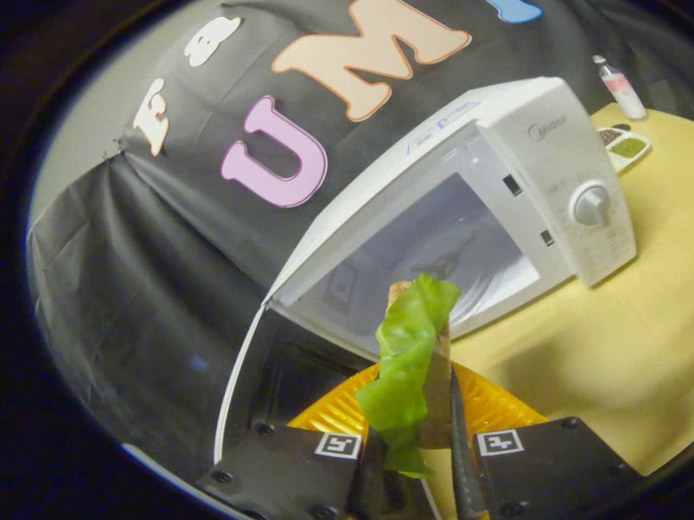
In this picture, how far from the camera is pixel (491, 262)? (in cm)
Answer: Approximately 31.4 cm
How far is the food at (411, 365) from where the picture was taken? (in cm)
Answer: Approximately 10.1 cm
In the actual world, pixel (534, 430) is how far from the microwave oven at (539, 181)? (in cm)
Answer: Approximately 18.4 cm
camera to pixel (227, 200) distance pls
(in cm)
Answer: Approximately 61.8 cm
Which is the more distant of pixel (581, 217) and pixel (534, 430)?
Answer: Pixel (581, 217)
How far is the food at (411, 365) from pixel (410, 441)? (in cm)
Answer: Approximately 4.1 cm
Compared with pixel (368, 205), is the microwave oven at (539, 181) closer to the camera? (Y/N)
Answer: Y
